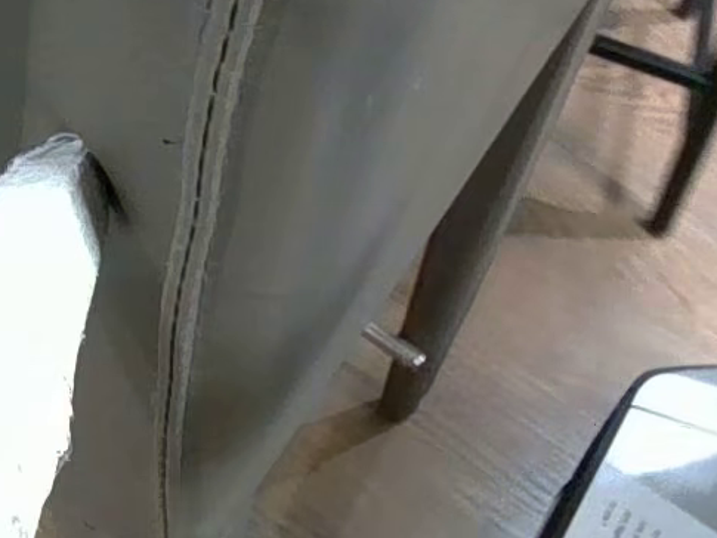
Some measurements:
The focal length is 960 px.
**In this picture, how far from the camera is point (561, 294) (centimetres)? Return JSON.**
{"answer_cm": 100.4}

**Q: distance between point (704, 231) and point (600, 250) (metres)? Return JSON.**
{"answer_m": 0.114}

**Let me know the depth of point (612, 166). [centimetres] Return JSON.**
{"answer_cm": 113.5}

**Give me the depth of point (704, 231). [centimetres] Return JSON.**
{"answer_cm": 103.0}

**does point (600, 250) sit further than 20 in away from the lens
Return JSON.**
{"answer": true}

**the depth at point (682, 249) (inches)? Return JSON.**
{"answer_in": 40.2}

